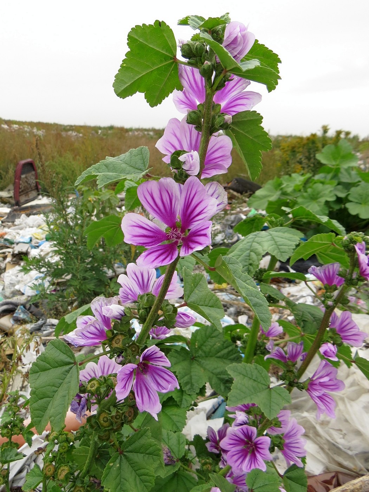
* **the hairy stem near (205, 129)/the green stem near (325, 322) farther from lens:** green stem
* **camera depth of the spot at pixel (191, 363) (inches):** 14.1
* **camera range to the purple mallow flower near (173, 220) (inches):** 9.1
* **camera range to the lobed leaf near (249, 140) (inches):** 9.8
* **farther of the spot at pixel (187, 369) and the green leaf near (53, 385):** spot at pixel (187, 369)
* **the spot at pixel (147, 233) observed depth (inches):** 8.9
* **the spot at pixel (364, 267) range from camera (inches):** 12.4
